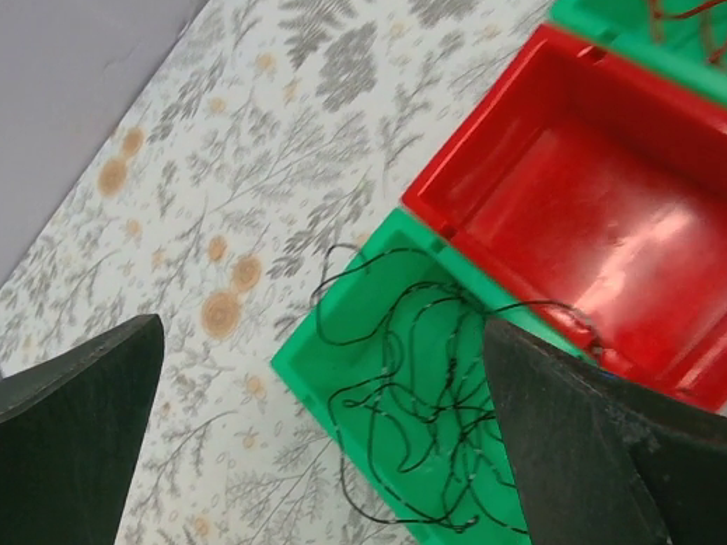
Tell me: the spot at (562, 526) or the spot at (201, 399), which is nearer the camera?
the spot at (562, 526)
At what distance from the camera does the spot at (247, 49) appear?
48 cm
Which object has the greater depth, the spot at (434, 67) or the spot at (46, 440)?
the spot at (434, 67)
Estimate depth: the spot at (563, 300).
33 cm
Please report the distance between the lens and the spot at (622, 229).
33 cm
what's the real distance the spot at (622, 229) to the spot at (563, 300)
5 cm
